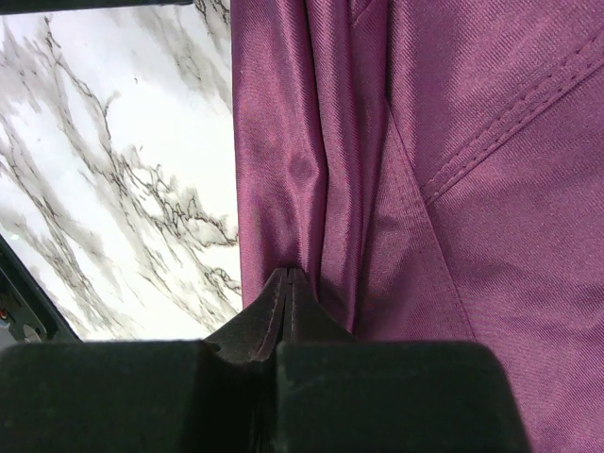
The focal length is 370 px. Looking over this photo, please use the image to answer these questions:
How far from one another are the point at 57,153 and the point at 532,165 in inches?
9.71

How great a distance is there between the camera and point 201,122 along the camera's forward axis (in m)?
0.155

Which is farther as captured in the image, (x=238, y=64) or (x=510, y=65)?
(x=238, y=64)

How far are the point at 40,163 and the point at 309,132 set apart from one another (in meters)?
0.212

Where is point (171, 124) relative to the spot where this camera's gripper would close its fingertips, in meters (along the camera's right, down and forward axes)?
(-0.053, -0.066, 0.015)

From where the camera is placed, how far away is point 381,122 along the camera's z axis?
110 millimetres

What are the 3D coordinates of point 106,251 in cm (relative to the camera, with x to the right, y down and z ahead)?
(-12.6, 1.5, 23.4)

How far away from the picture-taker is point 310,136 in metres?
0.117

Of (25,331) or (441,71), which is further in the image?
(25,331)

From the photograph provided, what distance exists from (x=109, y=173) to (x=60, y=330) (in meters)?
0.209

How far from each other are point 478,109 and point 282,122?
59 millimetres

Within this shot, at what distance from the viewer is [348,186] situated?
11.7cm

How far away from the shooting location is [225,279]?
18.3 cm

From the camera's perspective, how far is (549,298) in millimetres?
108

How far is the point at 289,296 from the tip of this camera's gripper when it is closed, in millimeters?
38

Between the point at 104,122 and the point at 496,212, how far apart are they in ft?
0.606

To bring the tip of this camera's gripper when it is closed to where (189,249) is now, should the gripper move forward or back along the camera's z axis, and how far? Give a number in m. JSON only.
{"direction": "forward", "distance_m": 0.040}

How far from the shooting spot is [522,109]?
94mm

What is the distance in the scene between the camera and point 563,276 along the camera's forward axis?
0.104 metres

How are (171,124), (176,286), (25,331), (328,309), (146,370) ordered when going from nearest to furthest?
1. (146,370)
2. (328,309)
3. (171,124)
4. (176,286)
5. (25,331)

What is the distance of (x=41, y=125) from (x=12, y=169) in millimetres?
68

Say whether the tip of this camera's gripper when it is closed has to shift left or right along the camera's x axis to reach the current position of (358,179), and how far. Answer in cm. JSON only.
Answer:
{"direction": "right", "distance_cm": 2.3}

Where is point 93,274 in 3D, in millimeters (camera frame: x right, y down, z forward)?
(-146, 32, 254)

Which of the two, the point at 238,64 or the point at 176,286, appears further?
the point at 176,286

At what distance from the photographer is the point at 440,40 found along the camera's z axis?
9.7 cm

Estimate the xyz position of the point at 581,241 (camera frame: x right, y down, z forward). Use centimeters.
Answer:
(7.5, 0.3, 9.9)

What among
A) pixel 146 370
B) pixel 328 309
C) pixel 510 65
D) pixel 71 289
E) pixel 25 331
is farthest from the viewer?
pixel 25 331
